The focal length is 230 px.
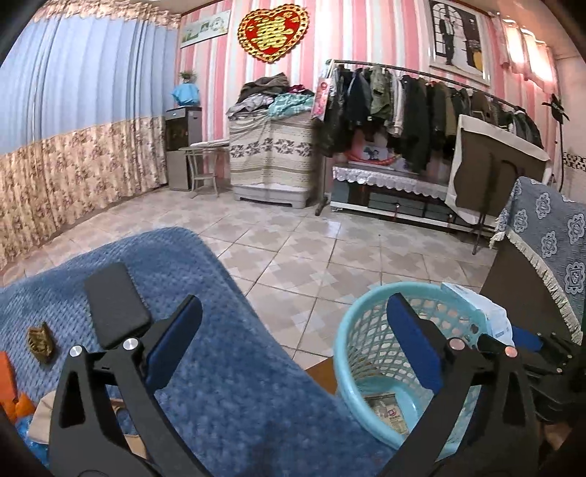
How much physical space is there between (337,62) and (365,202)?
4.214 feet

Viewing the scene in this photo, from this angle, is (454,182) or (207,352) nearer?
(207,352)

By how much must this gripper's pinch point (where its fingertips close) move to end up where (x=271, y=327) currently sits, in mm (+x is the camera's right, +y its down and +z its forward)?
(-81, 333, 703)

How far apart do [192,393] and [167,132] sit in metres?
2.970

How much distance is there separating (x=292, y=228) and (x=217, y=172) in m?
1.352

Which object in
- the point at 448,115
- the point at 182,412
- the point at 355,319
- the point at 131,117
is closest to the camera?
the point at 182,412

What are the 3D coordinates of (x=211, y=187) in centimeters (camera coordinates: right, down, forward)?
(-95.6, -54.1, 252.5)

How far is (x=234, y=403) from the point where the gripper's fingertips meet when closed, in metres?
0.122

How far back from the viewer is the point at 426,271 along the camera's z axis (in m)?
1.189

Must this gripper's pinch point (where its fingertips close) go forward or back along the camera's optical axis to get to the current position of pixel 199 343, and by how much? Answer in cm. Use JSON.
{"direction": "forward", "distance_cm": 6.9}

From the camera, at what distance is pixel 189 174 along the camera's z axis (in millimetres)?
2447

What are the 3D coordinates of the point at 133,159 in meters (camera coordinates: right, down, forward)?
(-1.886, -0.874, 2.082)

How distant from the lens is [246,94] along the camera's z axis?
67.72 inches

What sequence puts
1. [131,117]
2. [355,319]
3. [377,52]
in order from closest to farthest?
[355,319] < [377,52] < [131,117]

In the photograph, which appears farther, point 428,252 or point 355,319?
point 428,252

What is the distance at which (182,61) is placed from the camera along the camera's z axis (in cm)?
211.6

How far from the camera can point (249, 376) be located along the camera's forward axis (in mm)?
177

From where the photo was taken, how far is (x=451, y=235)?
1.674 meters

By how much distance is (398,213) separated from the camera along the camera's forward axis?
1.824m

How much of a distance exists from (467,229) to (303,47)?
239.4cm

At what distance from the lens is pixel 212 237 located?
147.8cm

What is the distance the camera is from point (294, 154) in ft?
5.969

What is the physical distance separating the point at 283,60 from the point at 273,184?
1390 millimetres

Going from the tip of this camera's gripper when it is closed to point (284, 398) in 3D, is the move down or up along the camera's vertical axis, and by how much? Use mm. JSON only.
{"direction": "down", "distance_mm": 109}

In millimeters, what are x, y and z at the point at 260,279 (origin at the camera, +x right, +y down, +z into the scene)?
(-162, 228, 1106)

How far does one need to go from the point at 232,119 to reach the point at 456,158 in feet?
6.278

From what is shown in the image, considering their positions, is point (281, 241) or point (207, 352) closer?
point (207, 352)
